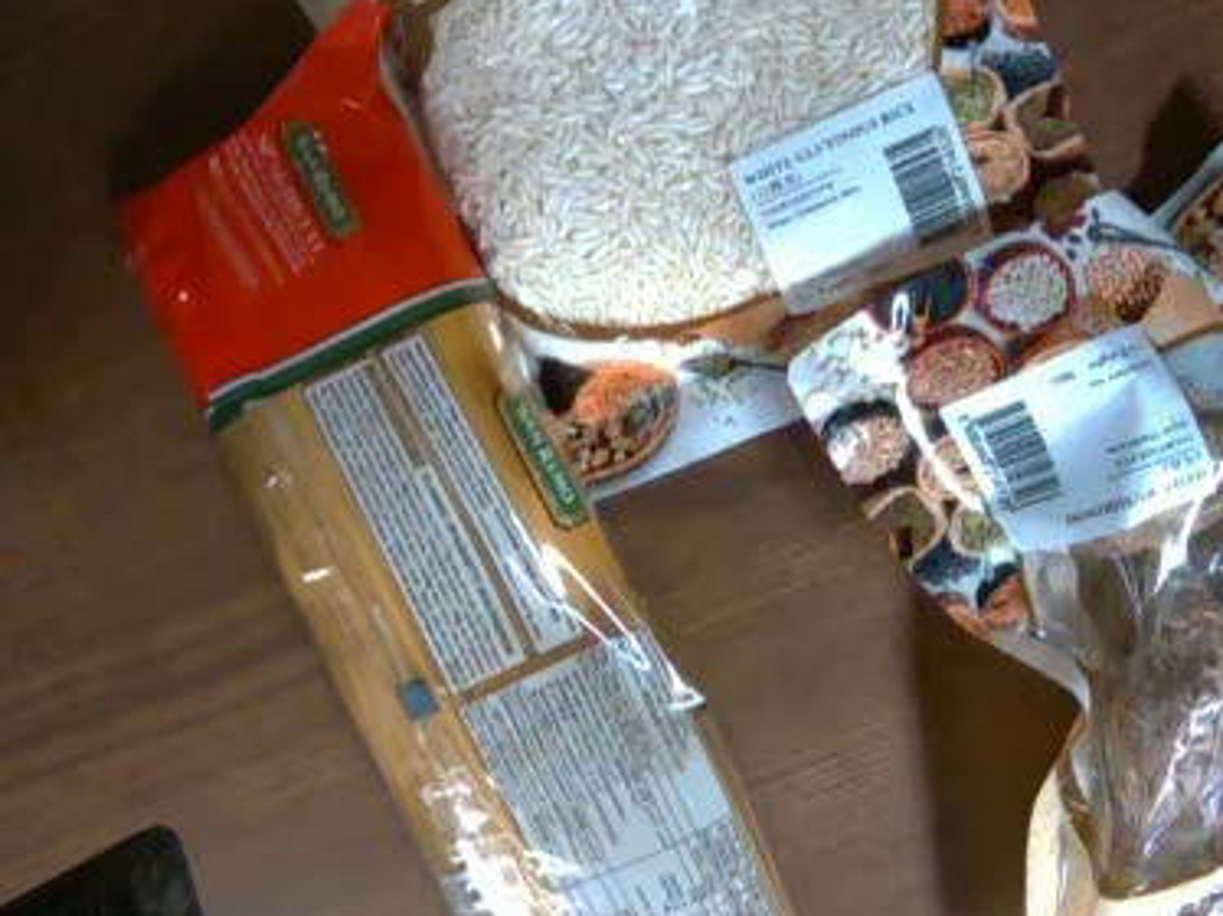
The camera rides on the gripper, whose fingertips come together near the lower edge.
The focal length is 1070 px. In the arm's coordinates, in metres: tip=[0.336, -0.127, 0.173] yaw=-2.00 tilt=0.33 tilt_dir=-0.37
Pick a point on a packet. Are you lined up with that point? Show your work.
Packet: pixel (531, 718)
Going straight down, the gripper lands at: (740, 561)
Error right in the image ≈ -0.045 m
Error up in the image ≈ -0.028 m
Image right, in the arm's axes = (cos(yaw), sin(yaw)) = (cos(-2.00), sin(-2.00)) = (-0.416, -0.909)
Image up, in the arm's axes = (-sin(yaw), cos(yaw)) = (0.909, -0.416)
Move = error right × image right + error up × image up = -0.045 × (-0.416, -0.909) + (-0.028) × (0.909, -0.416) = (-0.007, 0.053) m
New position = tip + move = (0.336, -0.127) + (-0.007, 0.053) = (0.329, -0.074) m
Length of the move = √((-0.007)² + 0.053²) = 0.053 m
Lined up (within 0.02 m)? 0.053 ≥ 0.02, so no
